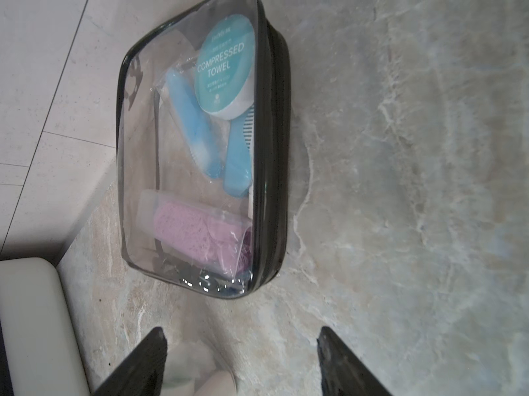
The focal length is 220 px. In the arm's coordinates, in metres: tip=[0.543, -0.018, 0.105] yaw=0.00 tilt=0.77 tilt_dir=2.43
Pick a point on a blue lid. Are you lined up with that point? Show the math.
Blue lid: pixel (226, 52)
Spot straight below the gripper: (300, 287)
Offset right in the picture: about -0.036 m
Offset up in the picture: about 0.152 m
Picture right, in the arm's axes = (cos(yaw), sin(yaw)) = (cos(0.00), sin(0.00)) = (1.000, 0.000)
Picture up, in the arm's axes = (-sin(yaw), cos(yaw)) = (0.000, 1.000)
Move = offset right * picture right + offset up * picture up = -0.036 * (1.000, 0.000) + 0.152 * (0.000, 1.000) = (-0.036, 0.152) m
Goal = tip + move = (0.543, -0.018) + (-0.036, 0.152) = (0.507, 0.134) m
Length of the move = sqrt((-0.036)^2 + 0.152^2) = 0.156 m
Lined up (within 0.02 m)? 0.156 >= 0.02, so no
